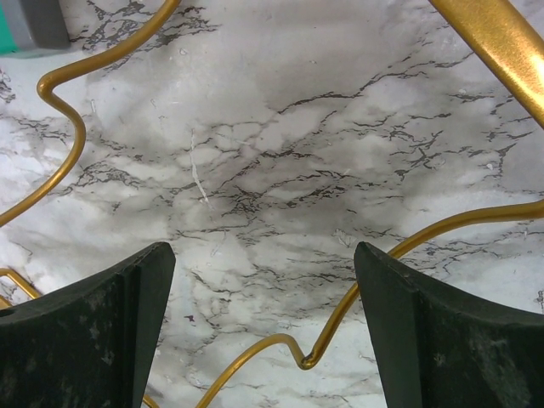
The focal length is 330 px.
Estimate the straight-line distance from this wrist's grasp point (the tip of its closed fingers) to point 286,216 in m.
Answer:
0.031

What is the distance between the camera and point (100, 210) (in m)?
0.198

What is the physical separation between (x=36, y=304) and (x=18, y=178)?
16.1cm

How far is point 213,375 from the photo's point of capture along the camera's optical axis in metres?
0.231

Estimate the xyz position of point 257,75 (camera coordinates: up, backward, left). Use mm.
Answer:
(59, -151, 8)

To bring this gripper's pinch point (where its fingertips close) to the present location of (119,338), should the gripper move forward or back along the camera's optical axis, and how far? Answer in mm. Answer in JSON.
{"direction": "back", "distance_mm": 50}

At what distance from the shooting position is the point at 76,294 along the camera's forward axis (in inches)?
3.46

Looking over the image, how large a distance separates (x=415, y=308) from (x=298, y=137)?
98 millimetres

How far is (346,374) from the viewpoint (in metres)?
0.206

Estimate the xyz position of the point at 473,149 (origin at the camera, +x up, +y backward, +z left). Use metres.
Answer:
(0.025, -0.143, -0.086)

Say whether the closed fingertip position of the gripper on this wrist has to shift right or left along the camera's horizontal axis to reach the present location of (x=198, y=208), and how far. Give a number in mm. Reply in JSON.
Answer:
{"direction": "left", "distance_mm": 36}

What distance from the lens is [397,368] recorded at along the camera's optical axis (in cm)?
9.6

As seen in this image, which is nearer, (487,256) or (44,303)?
(44,303)

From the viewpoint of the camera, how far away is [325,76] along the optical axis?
0.145 m

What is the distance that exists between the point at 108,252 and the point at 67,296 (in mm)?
132

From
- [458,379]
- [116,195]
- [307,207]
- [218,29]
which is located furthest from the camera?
[116,195]

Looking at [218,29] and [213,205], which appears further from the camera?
[213,205]

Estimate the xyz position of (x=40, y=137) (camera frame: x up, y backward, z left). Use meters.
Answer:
(0.039, -0.187, 0.133)

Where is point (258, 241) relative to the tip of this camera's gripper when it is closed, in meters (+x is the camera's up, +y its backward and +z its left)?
(0.000, -0.034, 0.003)

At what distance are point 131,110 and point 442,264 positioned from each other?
176mm

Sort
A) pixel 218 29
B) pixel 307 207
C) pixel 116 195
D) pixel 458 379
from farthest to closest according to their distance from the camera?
pixel 116 195, pixel 307 207, pixel 218 29, pixel 458 379

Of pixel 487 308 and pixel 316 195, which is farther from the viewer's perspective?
pixel 316 195

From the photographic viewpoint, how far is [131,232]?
0.199 metres

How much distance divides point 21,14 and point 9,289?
196 mm

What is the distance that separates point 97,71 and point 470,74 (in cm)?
17.2

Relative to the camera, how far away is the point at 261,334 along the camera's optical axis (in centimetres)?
20.8

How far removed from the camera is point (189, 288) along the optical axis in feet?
0.675
